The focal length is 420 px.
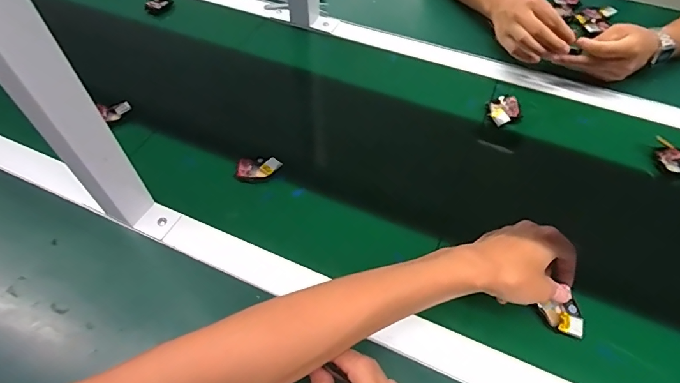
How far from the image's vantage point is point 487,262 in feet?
1.108

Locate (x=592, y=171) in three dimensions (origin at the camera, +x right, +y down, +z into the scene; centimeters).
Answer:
(35.5, -2.8, 59.1)

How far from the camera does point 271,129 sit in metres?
0.805

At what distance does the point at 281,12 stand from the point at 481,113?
0.392 meters

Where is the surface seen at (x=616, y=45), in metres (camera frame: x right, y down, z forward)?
(0.366, -0.193, 0.557)

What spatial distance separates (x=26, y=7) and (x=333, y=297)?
36.7 cm

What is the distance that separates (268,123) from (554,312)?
0.567m

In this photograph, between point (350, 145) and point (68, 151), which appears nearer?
point (68, 151)

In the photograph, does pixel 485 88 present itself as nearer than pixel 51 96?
No

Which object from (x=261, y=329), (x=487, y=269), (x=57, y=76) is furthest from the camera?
(x=57, y=76)

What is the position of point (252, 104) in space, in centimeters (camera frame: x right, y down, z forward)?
(-15.7, -15.6, 75.3)

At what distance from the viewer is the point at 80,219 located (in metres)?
0.486

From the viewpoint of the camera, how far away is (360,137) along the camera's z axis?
85.5 centimetres

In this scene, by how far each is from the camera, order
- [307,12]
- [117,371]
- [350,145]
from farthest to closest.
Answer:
[350,145], [307,12], [117,371]

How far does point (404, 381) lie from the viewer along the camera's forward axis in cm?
39.0

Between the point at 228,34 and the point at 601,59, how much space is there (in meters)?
0.585

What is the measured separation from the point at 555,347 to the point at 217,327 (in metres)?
0.321

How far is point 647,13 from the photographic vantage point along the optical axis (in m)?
0.775

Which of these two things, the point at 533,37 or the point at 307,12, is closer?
the point at 533,37

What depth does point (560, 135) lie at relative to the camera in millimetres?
639

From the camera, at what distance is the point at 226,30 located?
0.741 m

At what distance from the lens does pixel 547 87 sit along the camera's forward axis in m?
0.618

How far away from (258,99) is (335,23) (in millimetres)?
188
